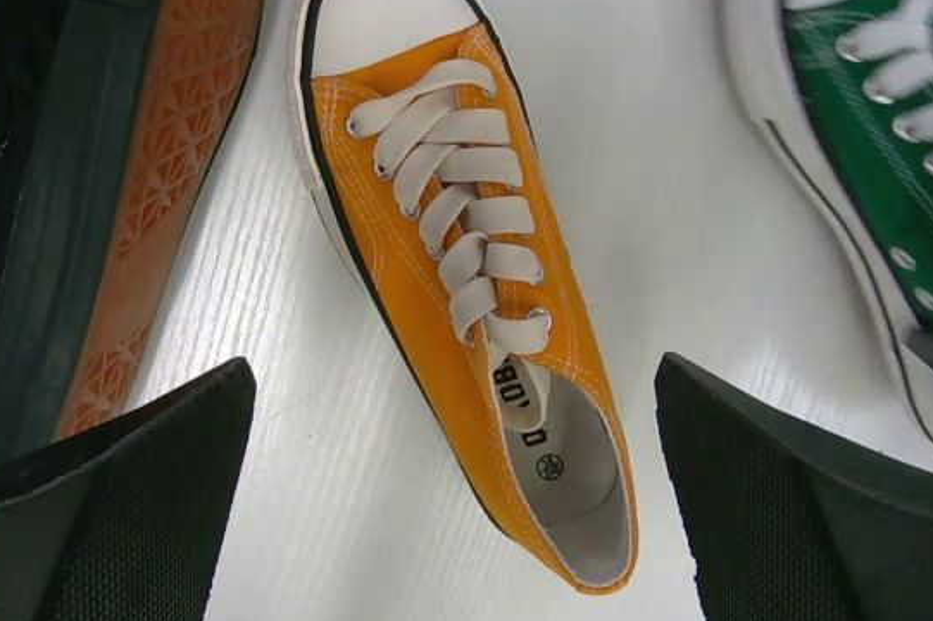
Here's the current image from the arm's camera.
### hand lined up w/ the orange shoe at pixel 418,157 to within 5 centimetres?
yes

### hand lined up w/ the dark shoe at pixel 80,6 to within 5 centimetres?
no

